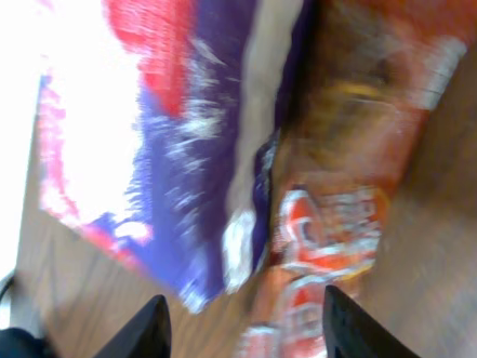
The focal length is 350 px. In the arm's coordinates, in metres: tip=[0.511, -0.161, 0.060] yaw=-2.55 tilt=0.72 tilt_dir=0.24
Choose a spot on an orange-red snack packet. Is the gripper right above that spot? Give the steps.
Orange-red snack packet: at (347, 217)
Going straight down, the gripper lands at: (315, 269)
Offset right in the picture ≈ 0.011 m
Offset up in the picture ≈ 0.022 m
Picture right, in the arm's axes = (cos(yaw), sin(yaw)) = (cos(-2.55), sin(-2.55)) = (-0.830, -0.558)
Picture up, in the arm's axes = (-sin(yaw), cos(yaw)) = (0.558, -0.830)
Move = offset right × picture right + offset up × picture up = 0.011 × (-0.830, -0.558) + 0.022 × (0.558, -0.830) = (0.003, -0.024) m
New position = tip + move = (0.511, -0.161) + (0.003, -0.024) = (0.514, -0.185) m
Distance to move = √(0.003² + (-0.024)²) = 0.024 m
Lined up (within 0.02 m)? 0.024 ≥ 0.02, so no
